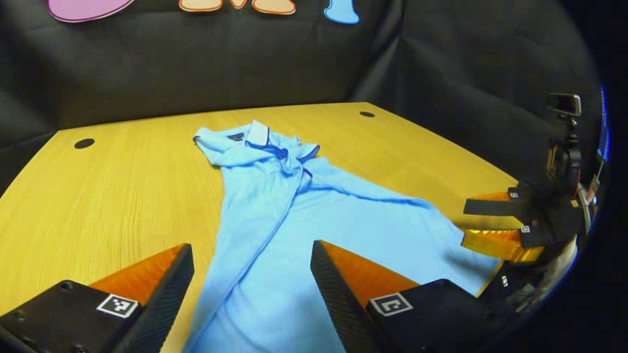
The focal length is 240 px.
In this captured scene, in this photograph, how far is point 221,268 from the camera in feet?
0.69

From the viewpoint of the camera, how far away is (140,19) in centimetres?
33.2

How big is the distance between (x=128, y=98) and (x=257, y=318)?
2.031ft

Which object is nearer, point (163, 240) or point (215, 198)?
point (163, 240)

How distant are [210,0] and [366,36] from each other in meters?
0.55

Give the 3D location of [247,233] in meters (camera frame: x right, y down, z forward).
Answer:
(-0.071, 0.074, 0.253)

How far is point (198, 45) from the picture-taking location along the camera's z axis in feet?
1.52

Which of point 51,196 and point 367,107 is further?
point 367,107

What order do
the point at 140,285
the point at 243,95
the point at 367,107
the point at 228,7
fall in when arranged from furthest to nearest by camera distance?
the point at 367,107 > the point at 243,95 > the point at 228,7 > the point at 140,285

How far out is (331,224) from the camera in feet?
1.00

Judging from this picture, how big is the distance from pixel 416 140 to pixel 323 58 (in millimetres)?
402

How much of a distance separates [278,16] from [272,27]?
48 millimetres

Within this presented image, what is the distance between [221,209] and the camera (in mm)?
292

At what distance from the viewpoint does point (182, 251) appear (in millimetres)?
121

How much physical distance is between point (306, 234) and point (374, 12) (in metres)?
0.88

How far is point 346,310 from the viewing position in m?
0.09

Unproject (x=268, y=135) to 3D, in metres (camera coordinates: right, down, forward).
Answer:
(-0.094, -0.097, 0.484)

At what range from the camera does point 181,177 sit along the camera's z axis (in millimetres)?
330

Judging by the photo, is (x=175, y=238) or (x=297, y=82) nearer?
(x=175, y=238)

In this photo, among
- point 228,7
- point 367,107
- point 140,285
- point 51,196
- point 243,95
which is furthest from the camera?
point 367,107

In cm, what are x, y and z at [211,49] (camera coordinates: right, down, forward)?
(-24.5, -36.9, 48.7)

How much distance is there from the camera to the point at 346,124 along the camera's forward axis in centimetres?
63.1

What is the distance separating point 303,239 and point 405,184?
23.1 centimetres
